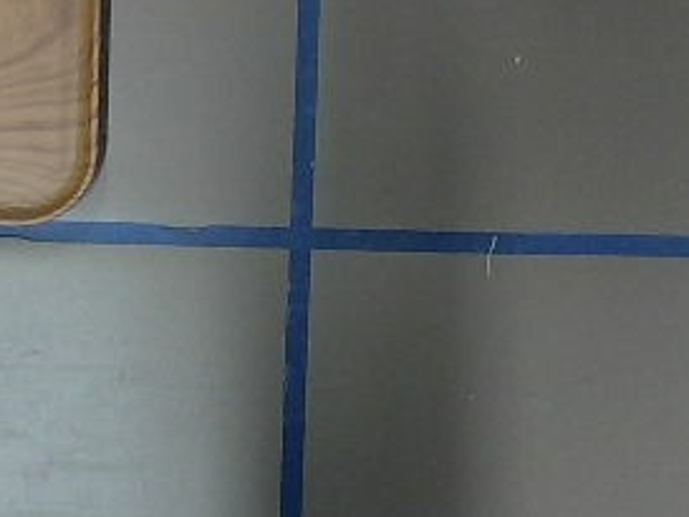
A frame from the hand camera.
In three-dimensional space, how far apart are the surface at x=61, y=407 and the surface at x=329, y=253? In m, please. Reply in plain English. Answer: Straight line: 0.141 m.
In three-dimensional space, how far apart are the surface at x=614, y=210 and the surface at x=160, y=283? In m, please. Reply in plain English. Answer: Straight line: 0.211 m.
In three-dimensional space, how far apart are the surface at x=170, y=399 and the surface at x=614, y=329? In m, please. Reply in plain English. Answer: Straight line: 0.207 m.
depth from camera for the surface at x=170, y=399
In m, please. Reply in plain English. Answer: It's roughly 0.535 m from the lens.
